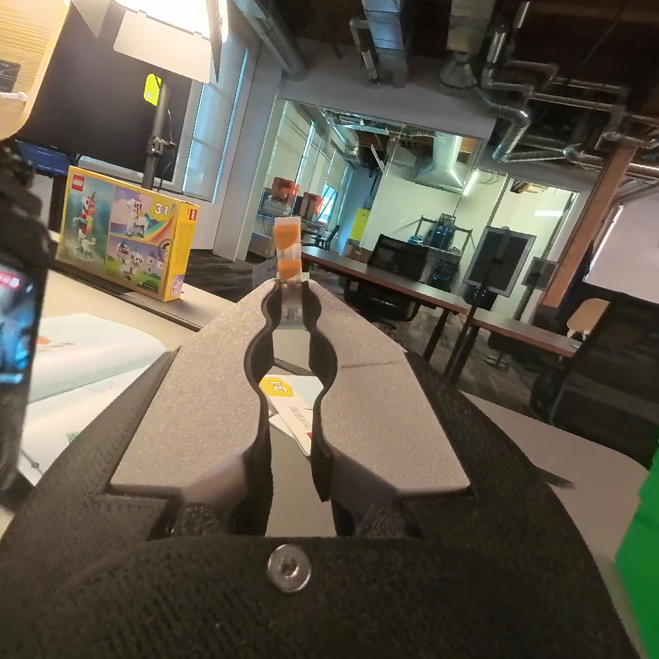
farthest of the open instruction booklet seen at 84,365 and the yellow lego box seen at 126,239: The yellow lego box
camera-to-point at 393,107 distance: 4.6 m
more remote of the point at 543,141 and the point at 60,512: The point at 543,141
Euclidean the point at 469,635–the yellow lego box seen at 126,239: 0.6 m
